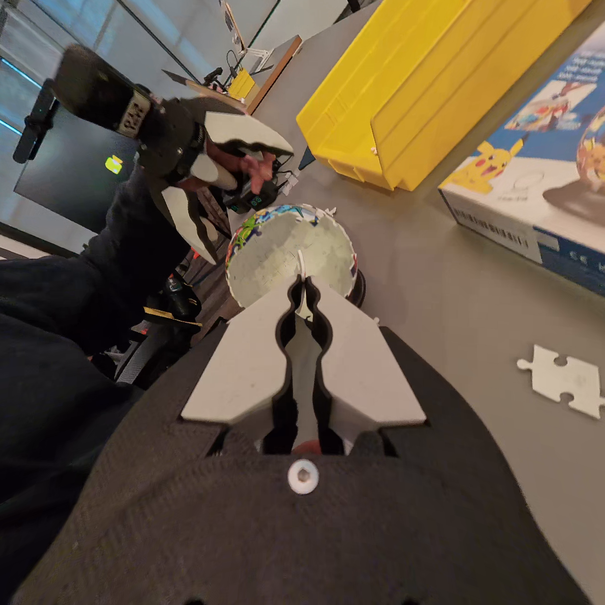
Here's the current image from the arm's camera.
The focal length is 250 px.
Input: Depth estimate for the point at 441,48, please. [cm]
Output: 20.8 cm
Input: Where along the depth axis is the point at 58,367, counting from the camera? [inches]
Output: 9.8 in
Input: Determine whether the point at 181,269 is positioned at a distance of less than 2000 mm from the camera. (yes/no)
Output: no
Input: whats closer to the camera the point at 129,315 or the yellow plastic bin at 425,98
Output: the yellow plastic bin at 425,98
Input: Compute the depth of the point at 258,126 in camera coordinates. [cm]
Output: 24.0 cm
